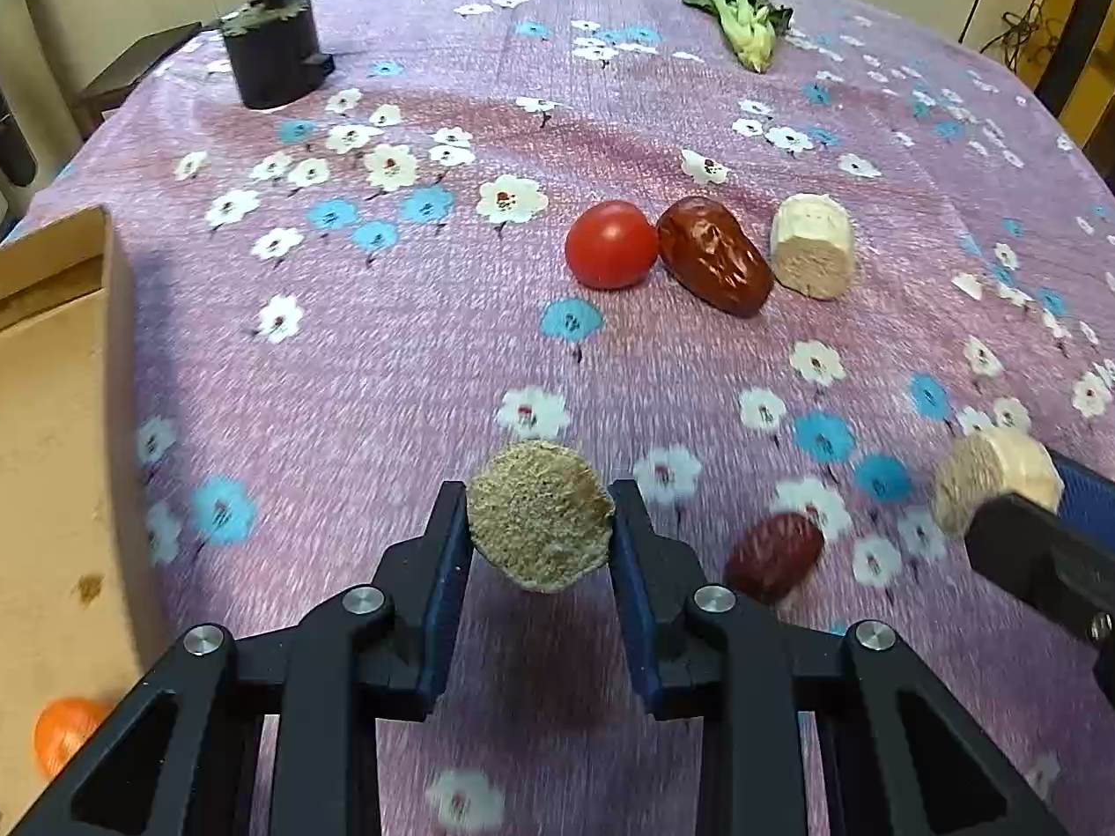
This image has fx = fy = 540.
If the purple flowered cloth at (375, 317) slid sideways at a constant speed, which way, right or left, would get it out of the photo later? right
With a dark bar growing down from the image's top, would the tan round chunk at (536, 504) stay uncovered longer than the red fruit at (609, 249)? yes
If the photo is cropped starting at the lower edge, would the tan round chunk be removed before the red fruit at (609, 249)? yes
